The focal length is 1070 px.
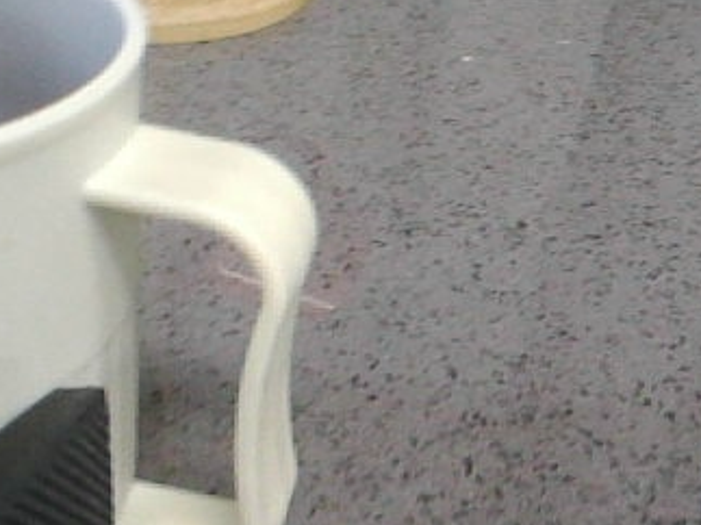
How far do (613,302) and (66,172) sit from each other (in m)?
0.171

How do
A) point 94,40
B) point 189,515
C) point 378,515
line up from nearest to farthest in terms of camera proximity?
point 94,40, point 189,515, point 378,515

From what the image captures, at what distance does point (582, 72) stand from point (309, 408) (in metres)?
0.200

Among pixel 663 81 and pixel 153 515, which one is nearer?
pixel 153 515

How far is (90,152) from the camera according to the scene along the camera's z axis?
13.6 cm

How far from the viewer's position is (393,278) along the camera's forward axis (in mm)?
269

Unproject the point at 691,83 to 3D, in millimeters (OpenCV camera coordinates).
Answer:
(122, -64, 376)

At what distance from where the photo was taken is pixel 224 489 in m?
0.210

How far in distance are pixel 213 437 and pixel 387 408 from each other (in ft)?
0.122

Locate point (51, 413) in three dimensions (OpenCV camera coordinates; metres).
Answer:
(-0.029, 0.015, 0.107)

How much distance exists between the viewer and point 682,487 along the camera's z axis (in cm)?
21.9

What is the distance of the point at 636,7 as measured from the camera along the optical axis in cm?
43.1

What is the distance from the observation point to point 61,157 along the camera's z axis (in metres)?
0.131

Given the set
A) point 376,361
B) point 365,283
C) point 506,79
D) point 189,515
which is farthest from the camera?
point 506,79

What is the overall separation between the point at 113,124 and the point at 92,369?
3.8 centimetres

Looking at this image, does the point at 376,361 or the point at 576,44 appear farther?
the point at 576,44

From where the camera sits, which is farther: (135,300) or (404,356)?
(404,356)

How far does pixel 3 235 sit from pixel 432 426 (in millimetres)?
121

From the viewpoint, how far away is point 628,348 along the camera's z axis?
0.832 ft

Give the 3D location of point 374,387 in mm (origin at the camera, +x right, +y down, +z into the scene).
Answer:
(5, 27, 237)

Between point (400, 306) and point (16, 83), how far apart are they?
0.110m

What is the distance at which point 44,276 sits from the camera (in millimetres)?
138

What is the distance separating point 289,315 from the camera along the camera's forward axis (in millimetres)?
150
